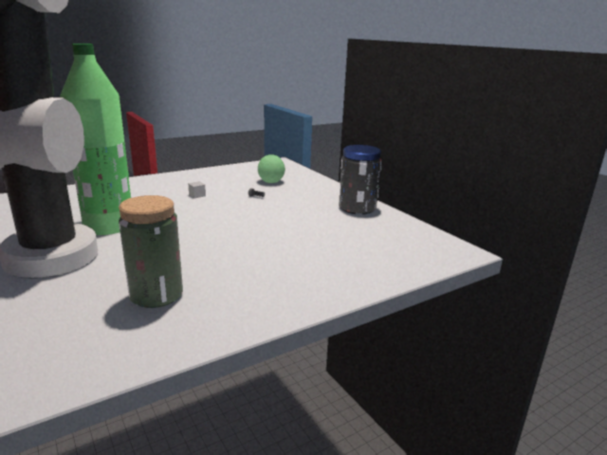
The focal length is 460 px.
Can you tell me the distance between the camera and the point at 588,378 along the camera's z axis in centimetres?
180.5

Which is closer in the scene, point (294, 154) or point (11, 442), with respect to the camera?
point (11, 442)

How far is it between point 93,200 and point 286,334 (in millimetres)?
438

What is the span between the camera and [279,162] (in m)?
1.079

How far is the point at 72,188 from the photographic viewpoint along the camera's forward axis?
1.030m

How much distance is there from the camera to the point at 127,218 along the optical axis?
55.7cm

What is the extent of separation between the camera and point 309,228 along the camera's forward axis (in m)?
0.865

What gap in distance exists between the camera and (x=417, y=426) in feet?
4.529

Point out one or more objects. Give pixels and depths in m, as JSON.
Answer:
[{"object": "bottle", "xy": [101, 143], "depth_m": 0.751}, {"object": "block", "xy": [196, 190], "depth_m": 0.990}, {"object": "jar", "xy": [359, 179], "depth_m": 0.904}]

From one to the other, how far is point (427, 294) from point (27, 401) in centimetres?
52.4

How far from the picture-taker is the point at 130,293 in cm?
60.4

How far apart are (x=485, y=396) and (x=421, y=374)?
0.706ft

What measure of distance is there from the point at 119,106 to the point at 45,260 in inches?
10.99

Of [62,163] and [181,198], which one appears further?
[181,198]

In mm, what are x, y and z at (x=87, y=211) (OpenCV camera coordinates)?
(-372, -27, 794)

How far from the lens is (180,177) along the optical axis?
112.6 cm

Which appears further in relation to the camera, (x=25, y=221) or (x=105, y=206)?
(x=105, y=206)

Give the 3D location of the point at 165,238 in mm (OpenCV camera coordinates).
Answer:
(-172, 14, 574)
